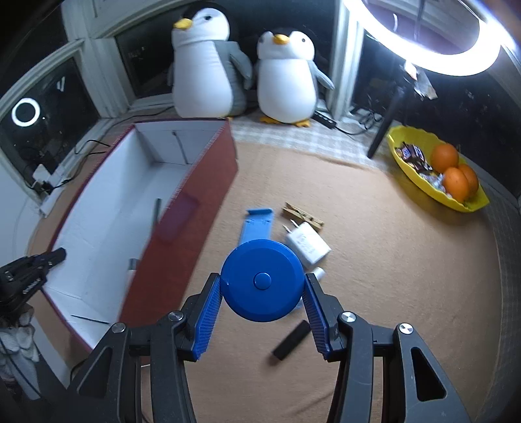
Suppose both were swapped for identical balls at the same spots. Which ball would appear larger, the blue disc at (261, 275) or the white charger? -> the blue disc
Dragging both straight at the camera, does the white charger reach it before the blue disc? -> no
